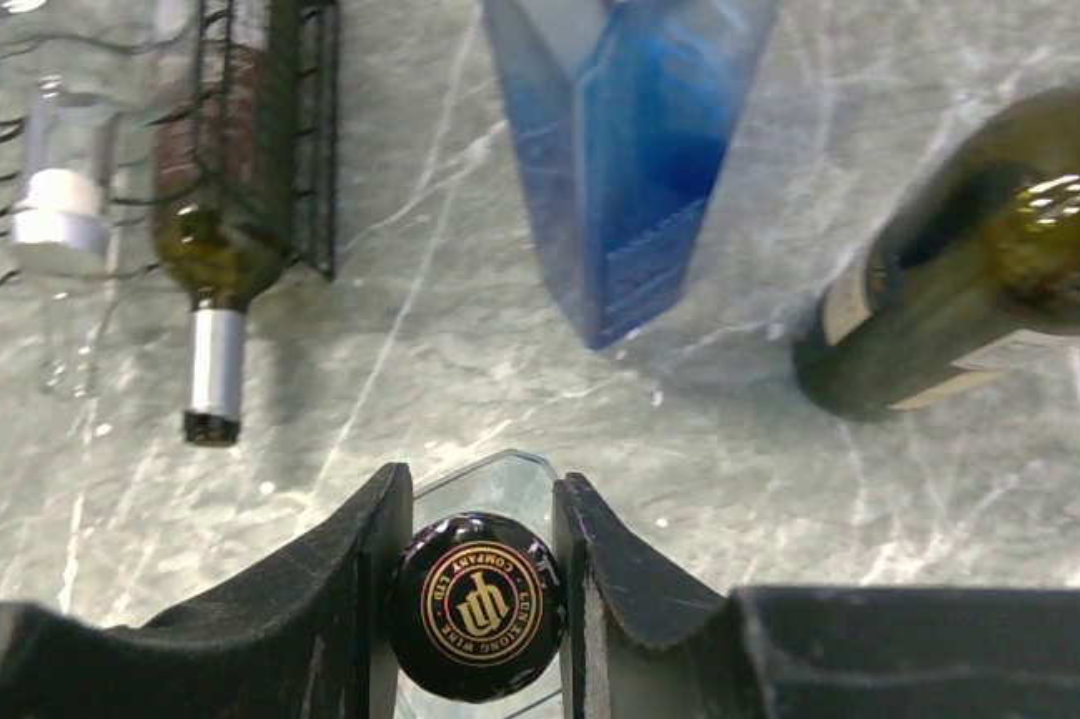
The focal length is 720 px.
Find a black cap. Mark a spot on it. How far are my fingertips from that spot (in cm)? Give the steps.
Where the fingertips would meet: at (489, 487), depth: about 14.9 cm
Black cap: at (476, 614), depth: about 11.1 cm
Ahead = object depth - fingertip depth = 11.1 - 14.9 = -3.8 cm
Right of the fingertips: about 0.0 cm
Down from the fingertips: about 1.5 cm
Total distance = sqrt(ahead^2 + right^2 + down^2) = sqrt((-3.8)^2 + 0.0^2 + 1.5^2) = 4.1 cm
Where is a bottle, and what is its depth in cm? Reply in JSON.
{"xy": [1045, 240], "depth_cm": 19.8}
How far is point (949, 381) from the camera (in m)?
0.277
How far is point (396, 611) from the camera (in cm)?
11.5
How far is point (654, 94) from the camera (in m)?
0.182
